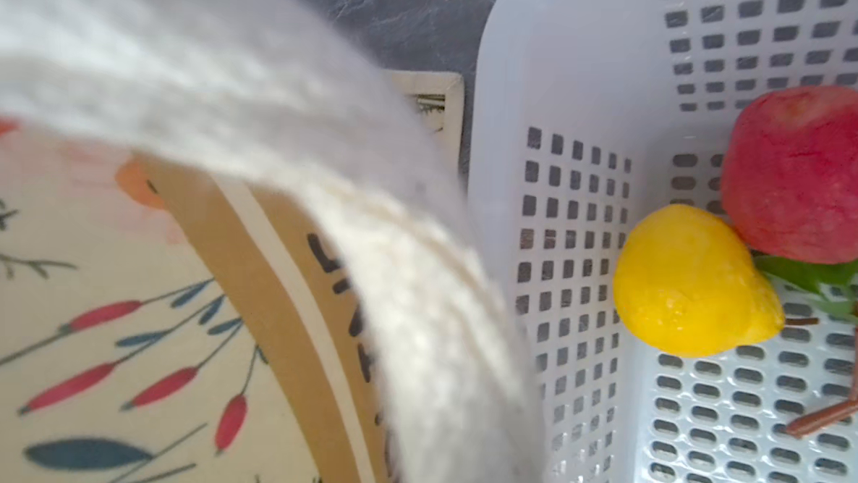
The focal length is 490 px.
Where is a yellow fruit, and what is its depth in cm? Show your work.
Position in the image: (688, 281)
Edge pixels: (629, 330), (749, 250)
Apparent size = √((749 - 629)² + (330 - 250)²) = 144 px
Actual size ≈ 5.0 cm
Depth = focal length × actual size / apparent size = 490 × 5.0 / 144 = 17.0 cm
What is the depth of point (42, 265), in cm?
10.4
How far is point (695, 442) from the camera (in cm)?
21.8
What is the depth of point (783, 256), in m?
0.170
